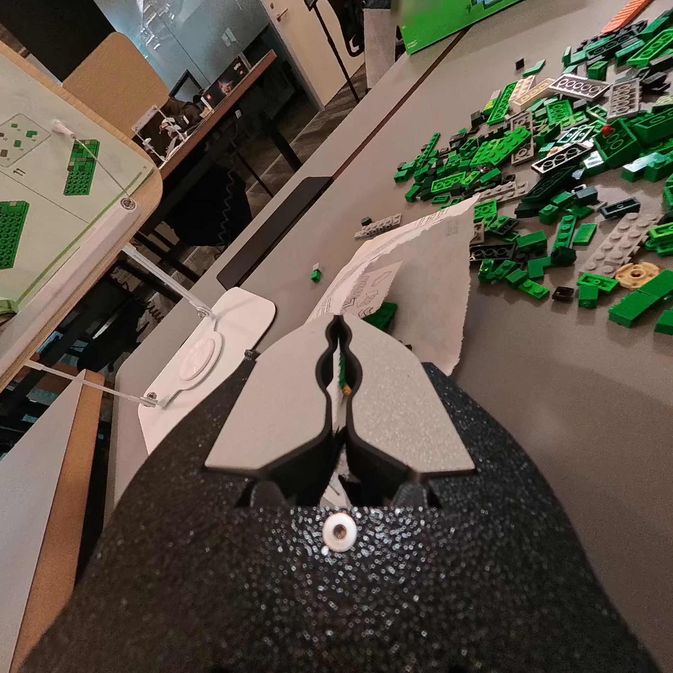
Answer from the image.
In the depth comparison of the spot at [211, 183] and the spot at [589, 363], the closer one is the spot at [589, 363].
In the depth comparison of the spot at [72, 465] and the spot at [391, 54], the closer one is the spot at [72, 465].
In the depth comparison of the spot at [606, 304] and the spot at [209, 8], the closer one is the spot at [606, 304].
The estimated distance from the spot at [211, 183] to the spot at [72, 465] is 1548 mm.
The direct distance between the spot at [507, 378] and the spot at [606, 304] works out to 66 mm.
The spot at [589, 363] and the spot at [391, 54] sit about 3052 mm from each other.
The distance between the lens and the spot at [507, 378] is 164 mm.
